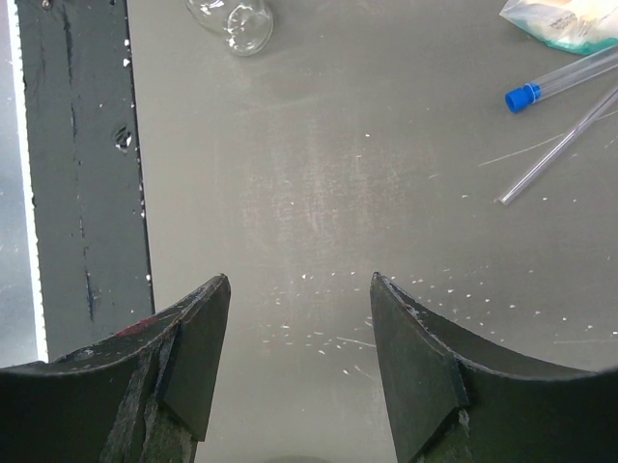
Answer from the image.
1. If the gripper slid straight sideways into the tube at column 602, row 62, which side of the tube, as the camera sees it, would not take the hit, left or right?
Right.
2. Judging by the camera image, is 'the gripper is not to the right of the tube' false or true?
True.
